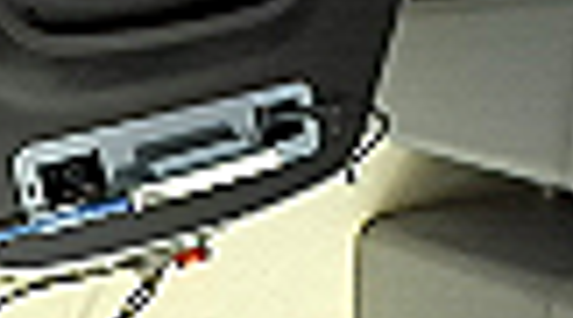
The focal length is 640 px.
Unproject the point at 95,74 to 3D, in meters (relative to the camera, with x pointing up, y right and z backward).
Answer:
(0.052, -0.118, -0.392)

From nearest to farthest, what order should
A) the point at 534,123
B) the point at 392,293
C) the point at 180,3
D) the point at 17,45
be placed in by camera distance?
the point at 17,45, the point at 180,3, the point at 534,123, the point at 392,293

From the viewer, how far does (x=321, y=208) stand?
971 mm

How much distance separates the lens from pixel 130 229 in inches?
16.19

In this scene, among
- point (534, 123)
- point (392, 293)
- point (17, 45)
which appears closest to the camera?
point (17, 45)

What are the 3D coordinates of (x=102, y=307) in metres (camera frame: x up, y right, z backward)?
(-0.191, -0.236, -0.792)

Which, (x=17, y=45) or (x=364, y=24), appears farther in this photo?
(x=364, y=24)

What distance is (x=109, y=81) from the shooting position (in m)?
0.40

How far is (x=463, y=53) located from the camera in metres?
0.81

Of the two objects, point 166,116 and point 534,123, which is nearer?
point 166,116

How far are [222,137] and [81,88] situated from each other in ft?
0.35

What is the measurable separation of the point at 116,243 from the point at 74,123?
0.08 metres

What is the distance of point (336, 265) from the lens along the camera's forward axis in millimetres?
1013

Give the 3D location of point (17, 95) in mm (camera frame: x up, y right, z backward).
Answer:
(38, -158, -369)

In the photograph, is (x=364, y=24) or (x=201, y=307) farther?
(x=201, y=307)

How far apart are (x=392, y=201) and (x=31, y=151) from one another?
760 millimetres

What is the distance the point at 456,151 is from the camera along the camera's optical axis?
2.763 ft

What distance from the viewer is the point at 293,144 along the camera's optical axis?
0.48m

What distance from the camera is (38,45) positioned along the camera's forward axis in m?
0.35

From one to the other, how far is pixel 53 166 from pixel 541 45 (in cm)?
54.6

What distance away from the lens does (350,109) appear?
0.52 m

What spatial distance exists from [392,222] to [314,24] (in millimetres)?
577

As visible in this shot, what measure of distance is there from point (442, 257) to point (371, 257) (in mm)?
141
